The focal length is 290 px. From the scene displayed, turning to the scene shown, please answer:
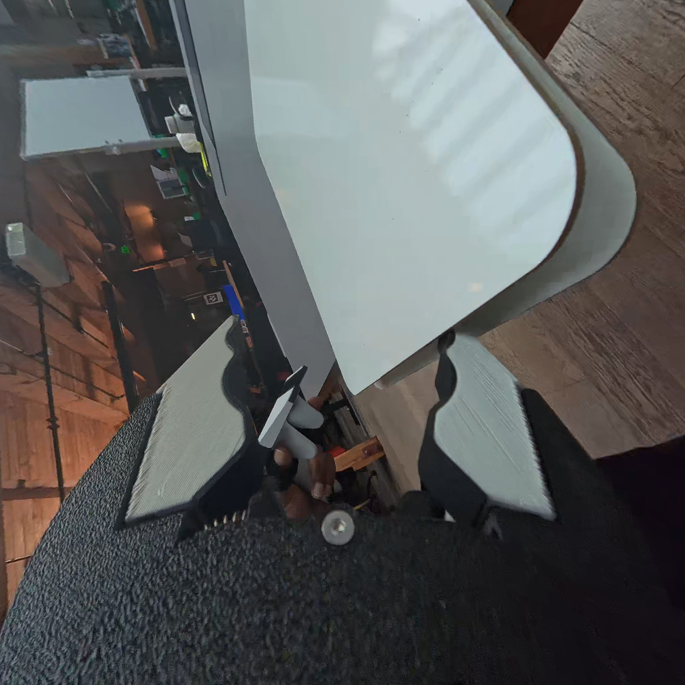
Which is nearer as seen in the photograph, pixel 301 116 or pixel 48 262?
pixel 301 116

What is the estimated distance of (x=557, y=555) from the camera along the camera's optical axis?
5.2 cm

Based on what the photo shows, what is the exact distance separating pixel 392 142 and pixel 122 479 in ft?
0.458

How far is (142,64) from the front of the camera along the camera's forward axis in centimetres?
334.0

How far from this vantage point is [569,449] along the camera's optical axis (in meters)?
0.070

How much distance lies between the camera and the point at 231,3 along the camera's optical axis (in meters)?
0.267

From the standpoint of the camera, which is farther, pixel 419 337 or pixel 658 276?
pixel 658 276

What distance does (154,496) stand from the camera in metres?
0.060

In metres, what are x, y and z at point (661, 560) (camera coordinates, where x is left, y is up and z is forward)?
(-0.245, -0.166, 0.222)

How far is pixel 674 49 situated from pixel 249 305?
418.0cm

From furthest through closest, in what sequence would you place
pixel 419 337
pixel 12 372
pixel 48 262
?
pixel 48 262 → pixel 12 372 → pixel 419 337

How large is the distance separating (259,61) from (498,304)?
278 mm

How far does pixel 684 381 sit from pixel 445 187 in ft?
3.053

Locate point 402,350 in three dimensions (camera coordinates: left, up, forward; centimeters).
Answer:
(-2.9, -0.3, 13.6)

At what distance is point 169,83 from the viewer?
287.3 centimetres

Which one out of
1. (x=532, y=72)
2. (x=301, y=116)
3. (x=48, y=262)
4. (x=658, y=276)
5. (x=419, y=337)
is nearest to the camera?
(x=532, y=72)

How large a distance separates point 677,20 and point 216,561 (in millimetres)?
948

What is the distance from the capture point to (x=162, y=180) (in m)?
4.075

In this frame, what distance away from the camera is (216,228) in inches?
174.80

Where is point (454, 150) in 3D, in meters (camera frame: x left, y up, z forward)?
(-0.036, 0.061, 0.091)

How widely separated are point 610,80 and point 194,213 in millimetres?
5169

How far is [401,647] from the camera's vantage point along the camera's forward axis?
0.039 m

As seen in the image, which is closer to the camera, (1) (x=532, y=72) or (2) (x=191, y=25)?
(1) (x=532, y=72)
